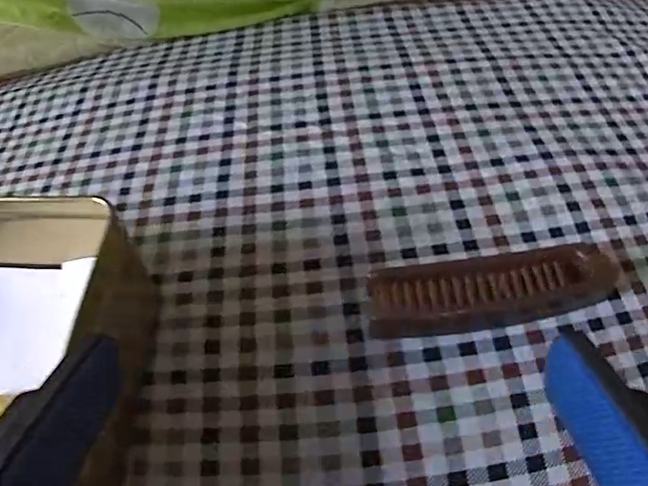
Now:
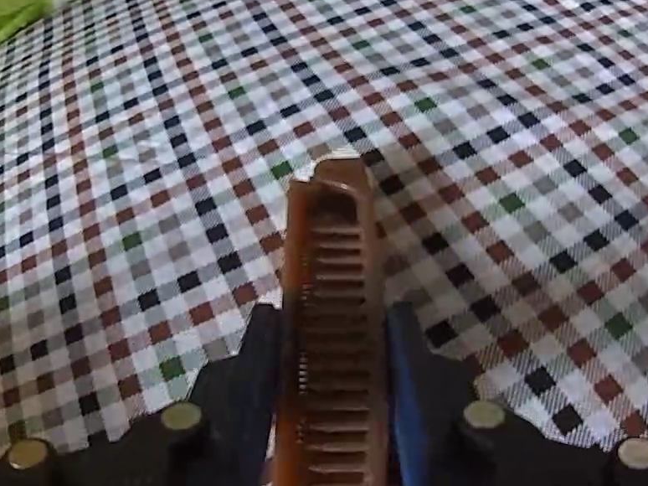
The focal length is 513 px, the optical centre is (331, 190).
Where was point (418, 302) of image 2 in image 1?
[585, 303]
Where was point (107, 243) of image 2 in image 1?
[378, 207]
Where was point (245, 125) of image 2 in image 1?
[489, 158]
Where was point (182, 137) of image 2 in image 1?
[441, 152]
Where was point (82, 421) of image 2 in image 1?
[343, 319]
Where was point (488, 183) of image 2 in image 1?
[640, 245]
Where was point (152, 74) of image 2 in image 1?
[417, 97]
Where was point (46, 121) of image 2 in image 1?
[322, 102]
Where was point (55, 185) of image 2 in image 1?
[333, 154]
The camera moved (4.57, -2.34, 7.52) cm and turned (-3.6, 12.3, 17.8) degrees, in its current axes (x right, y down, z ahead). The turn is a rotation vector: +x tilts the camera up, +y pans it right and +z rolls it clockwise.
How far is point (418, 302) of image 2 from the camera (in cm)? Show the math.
In image 1: (585, 303)
Lens distortion: too large to triangulate
Depth by eye ≈ 13.2 cm
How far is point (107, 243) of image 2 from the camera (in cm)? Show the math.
In image 1: (378, 207)
Lens distortion: too large to triangulate
Depth by eye ≈ 15.9 cm
